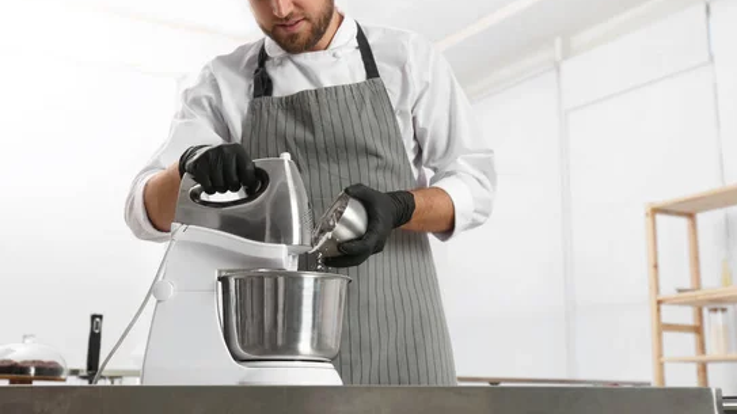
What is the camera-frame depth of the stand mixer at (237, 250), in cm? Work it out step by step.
Edges: (256, 160), (254, 385)
Physical size parallel to the image plane ≈ 21.5 cm
Size in pixels = √((256 - 254)² + (385 - 160)²) = 225 px
Focal length ≈ 870 px
Distance = focal length · physical size / size in pixels = 870 · 21.5 / 225 = 83.1 cm
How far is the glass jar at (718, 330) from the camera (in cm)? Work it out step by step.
Edges: (717, 306), (719, 355)
Physical size parallel to the image plane ≈ 21.6 cm
Size in pixels = √((719 - 717)² + (355 - 306)²) = 49 px
Distance = focal length · physical size / size in pixels = 870 · 21.6 / 49 = 383.5 cm
